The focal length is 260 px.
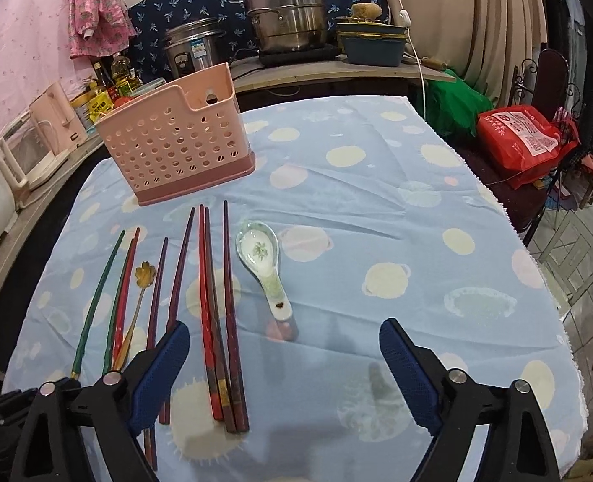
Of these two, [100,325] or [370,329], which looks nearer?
[370,329]

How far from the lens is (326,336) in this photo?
0.584ft

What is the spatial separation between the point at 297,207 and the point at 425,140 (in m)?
0.241

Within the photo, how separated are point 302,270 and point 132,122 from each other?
26.5 centimetres

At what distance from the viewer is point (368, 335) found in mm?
173

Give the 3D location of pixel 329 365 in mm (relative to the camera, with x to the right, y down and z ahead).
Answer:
(23, 85, 163)

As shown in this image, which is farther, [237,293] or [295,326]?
[237,293]

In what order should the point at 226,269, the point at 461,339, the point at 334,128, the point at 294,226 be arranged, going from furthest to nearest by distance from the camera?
the point at 334,128
the point at 294,226
the point at 226,269
the point at 461,339

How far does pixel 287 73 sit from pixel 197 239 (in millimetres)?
614

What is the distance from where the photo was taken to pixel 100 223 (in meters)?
0.335

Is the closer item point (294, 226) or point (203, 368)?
point (203, 368)

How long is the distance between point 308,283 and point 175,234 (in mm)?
170

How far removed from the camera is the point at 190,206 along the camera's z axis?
0.310 meters

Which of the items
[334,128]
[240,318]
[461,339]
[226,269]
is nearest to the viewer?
[461,339]

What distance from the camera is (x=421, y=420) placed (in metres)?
0.063

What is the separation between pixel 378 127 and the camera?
38.0 cm

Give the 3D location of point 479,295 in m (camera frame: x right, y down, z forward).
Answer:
(0.154, 0.043, 0.175)

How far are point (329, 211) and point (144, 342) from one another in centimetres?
21.9

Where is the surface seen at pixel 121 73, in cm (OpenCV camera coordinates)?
(-72.7, -73.2, 74.4)

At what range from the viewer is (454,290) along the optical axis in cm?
18.2

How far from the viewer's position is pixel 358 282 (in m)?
0.203

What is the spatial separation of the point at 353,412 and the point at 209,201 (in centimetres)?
27.3

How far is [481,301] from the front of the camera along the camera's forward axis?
6.73 inches
